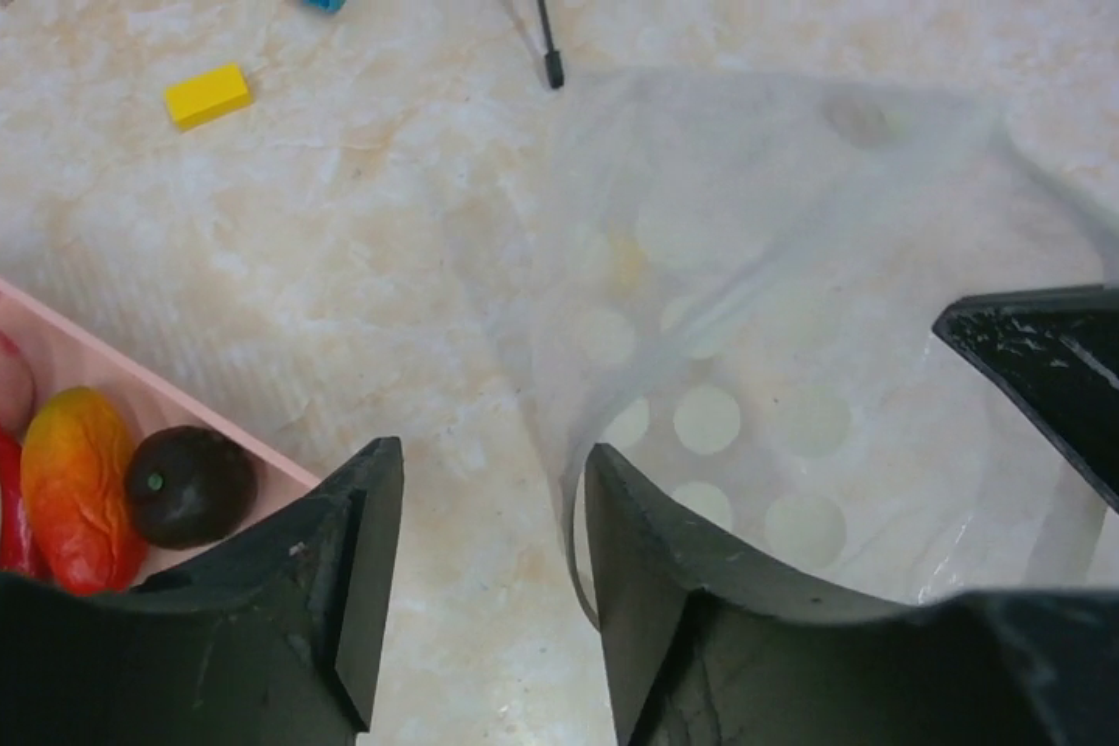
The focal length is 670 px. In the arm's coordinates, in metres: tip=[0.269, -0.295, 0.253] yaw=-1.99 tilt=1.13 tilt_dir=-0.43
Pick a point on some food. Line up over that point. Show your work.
Food: at (76, 442)
Spot straight below the gripper: (484, 515)
Offset right in the image ≈ -0.204 m
Offset up in the image ≈ 0.033 m
Image right, in the arm's axes = (cos(yaw), sin(yaw)) = (cos(-1.99), sin(-1.99)) = (-0.407, -0.913)
Image up, in the arm's axes = (-sin(yaw), cos(yaw)) = (0.913, -0.407)
Move = offset right · image right + offset up · image up = -0.204 · (-0.407, -0.913) + 0.033 · (0.913, -0.407) = (0.113, 0.173) m
Target = tip + move = (0.269, -0.295) + (0.113, 0.173) = (0.382, -0.122) m
Length of the move = √(0.113² + 0.173²) = 0.207 m
Already lined up (within 0.02 m)? 0.207 ≥ 0.02, so no
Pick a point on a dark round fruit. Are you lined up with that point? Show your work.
Dark round fruit: at (190, 477)
Spot straight below the gripper: (484, 515)
Offset right in the image ≈ -0.141 m
Offset up in the image ≈ 0.015 m
Image right, in the arm's axes = (cos(yaw), sin(yaw)) = (cos(-1.99), sin(-1.99)) = (-0.407, -0.913)
Image up, in the arm's axes = (-sin(yaw), cos(yaw)) = (0.913, -0.407)
Move = offset right · image right + offset up · image up = -0.141 · (-0.407, -0.913) + 0.015 · (0.913, -0.407) = (0.071, 0.123) m
Target = tip + move = (0.269, -0.295) + (0.071, 0.123) = (0.340, -0.172) m
Length of the move = √(0.071² + 0.123²) = 0.142 m
Lined up (within 0.02 m)? 0.142 ≥ 0.02, so no
